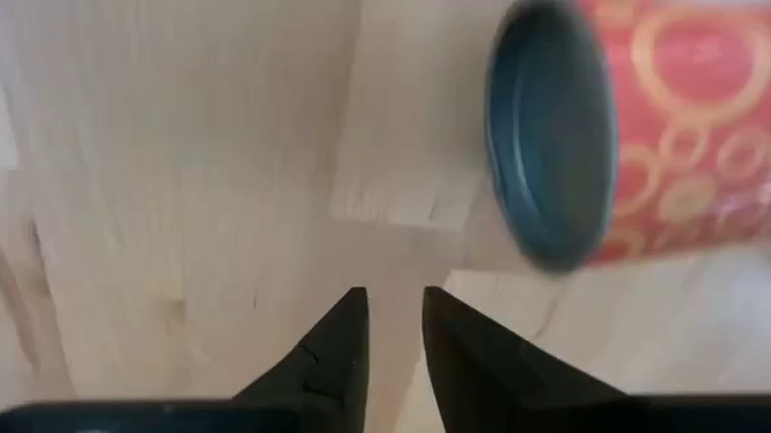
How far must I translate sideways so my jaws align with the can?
34 millimeters to the right

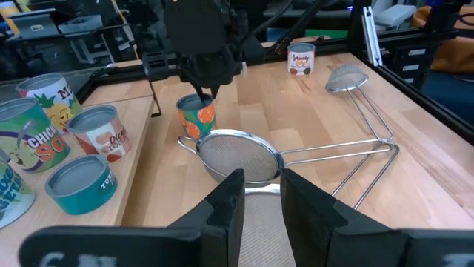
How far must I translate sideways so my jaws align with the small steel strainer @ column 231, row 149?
21 millimeters to the left

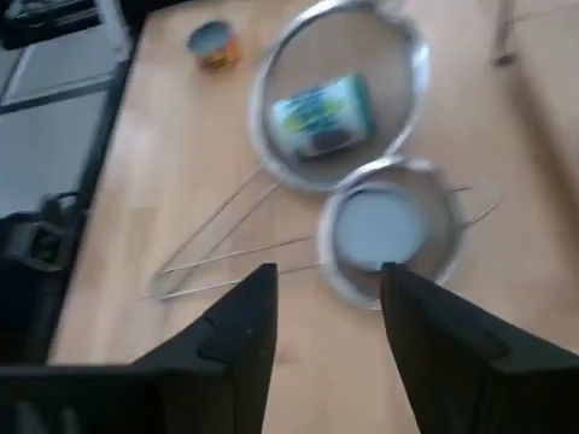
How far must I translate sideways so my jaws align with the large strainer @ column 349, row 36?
39 millimeters to the right

